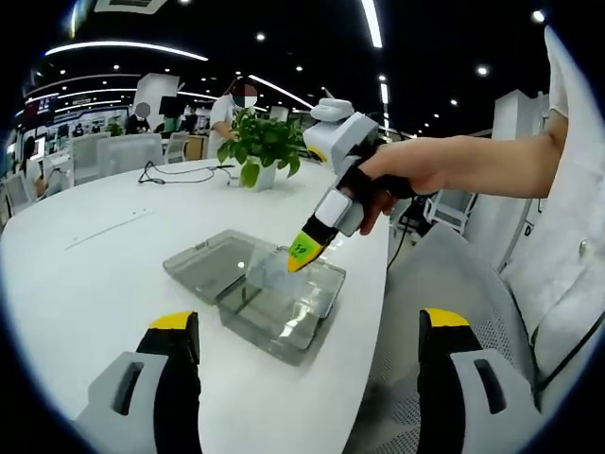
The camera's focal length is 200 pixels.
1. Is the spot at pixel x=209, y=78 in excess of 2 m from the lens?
Yes.
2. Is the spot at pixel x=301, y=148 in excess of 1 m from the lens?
No.
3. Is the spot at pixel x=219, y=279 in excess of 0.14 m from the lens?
Yes.
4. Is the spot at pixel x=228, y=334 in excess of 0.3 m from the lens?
No.
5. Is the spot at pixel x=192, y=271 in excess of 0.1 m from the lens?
Yes.
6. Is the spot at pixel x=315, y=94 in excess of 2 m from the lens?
Yes.
